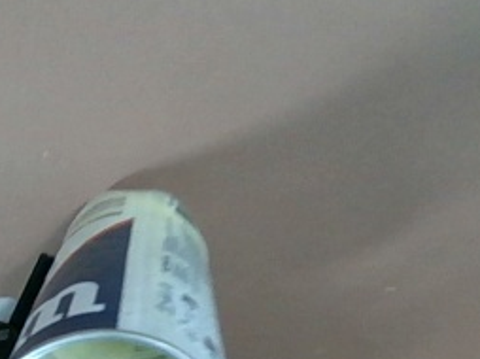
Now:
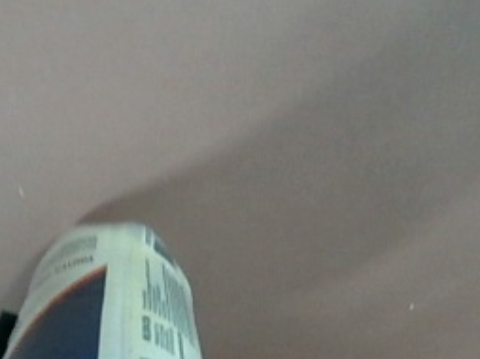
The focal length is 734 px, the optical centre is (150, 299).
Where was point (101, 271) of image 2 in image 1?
[128, 222]
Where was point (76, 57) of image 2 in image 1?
[120, 39]
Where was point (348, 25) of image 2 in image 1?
[365, 28]
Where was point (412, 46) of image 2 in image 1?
[421, 51]
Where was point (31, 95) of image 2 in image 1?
[77, 69]
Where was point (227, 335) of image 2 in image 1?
[235, 303]
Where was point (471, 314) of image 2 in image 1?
[460, 302]
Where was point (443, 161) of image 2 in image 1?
[442, 158]
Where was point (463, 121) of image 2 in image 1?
[463, 123]
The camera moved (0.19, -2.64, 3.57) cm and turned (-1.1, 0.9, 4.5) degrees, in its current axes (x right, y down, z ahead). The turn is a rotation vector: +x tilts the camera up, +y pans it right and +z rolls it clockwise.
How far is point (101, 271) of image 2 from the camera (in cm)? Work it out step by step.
Same point in image 1: (128, 222)
Lens distortion: small
With the camera's turn undone = (128, 222) rotated by (1.1, -0.9, -4.5) degrees = (110, 210)
Parallax in y = 210 − 271 = -61 px
Pixels from centre = 210 − 299 = -89 px
Depth = (focal length × move down − pixels from centre × move ahead) / parallax = (734 × (-2.64) − (-89) × 3.57) / (-61) = (-1937.76 − (-317.73)) / (-61) = -1620.03 / (-61) = 26.6 cm
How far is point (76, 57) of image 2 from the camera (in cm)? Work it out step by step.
Same point in image 1: (120, 39)
Lens distortion: small
With the camera's turn undone = (120, 39) rotated by (1.1, -0.9, -4.5) degrees = (87, 26)
Parallax in y = 26 − 57 = -31 px
Pixels from centre = 26 − 299 = -273 px
Depth = (focal length × move down − pixels from centre × move ahead) / parallax = (734 × (-2.64) − (-273) × 3.57) / (-31) = (-1937.76 − (-974.61)) / (-31) = -963.15 / (-31) = 31.1 cm
